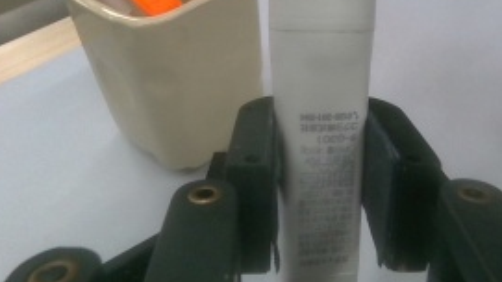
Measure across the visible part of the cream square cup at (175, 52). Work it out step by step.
Actual size ≈ 9.8 cm
Edge pixels: (98, 84), (258, 20)
Size in the image = sqrt((258 - 98)^2 + (84 - 20)^2) = 172 px
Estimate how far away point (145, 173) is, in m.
0.247
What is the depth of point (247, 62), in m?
0.229
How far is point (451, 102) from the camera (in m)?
0.291
